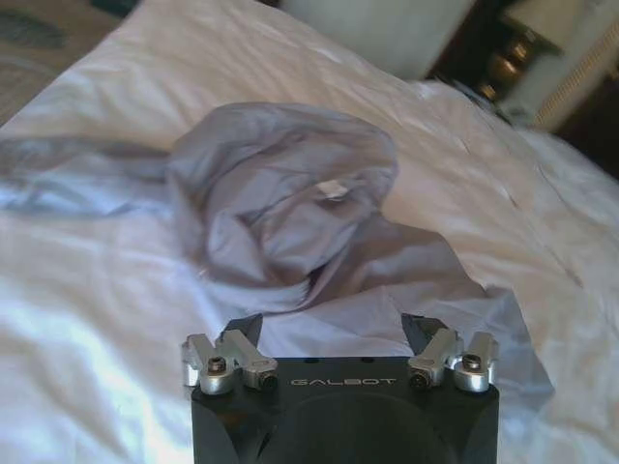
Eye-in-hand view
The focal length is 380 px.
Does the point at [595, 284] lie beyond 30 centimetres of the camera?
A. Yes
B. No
A
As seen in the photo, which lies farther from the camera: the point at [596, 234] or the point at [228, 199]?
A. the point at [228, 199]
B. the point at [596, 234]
B
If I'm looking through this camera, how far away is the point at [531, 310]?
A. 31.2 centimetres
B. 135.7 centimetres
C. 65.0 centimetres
C
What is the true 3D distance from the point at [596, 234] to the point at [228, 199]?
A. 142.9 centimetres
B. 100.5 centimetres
B
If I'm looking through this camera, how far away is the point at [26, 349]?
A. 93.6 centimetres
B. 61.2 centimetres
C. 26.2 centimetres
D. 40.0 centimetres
C
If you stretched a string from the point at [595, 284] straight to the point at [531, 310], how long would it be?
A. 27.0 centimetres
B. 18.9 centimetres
A
